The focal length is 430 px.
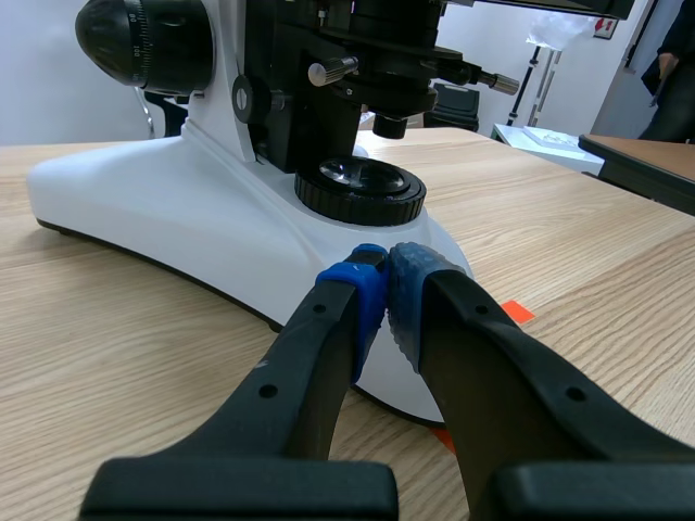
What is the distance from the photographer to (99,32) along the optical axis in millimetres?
208

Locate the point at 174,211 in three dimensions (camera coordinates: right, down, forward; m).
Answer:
(-0.094, -0.031, 0.227)

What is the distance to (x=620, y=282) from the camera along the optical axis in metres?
0.350

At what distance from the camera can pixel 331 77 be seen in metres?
0.163

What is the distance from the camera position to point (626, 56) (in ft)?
7.339

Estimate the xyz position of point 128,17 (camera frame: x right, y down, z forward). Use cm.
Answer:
(-11.0, -12.4, 20.9)

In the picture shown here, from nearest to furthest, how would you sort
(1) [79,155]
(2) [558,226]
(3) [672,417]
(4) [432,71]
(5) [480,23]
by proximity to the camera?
(4) [432,71] → (3) [672,417] → (1) [79,155] → (2) [558,226] → (5) [480,23]

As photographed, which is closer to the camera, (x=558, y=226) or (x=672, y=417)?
(x=672, y=417)

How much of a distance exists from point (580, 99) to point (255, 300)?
272.3 cm

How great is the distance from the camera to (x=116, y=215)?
24.1 centimetres

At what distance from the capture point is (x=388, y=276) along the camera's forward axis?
0.126m

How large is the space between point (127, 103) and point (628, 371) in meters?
1.341

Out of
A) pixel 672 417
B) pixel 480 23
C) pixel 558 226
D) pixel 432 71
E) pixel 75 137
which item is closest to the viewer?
pixel 432 71

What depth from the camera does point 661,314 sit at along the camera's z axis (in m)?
0.316

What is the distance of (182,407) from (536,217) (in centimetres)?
39.4

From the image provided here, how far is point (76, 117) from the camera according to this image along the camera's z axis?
1117 millimetres

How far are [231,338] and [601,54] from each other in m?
2.751

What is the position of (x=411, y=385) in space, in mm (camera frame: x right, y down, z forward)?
(25, 49, 176)

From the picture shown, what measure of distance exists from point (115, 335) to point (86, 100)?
1.179m

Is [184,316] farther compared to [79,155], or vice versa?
[79,155]

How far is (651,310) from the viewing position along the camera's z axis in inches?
12.48

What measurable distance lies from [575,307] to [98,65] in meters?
0.332

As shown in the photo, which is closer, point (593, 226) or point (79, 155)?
point (79, 155)
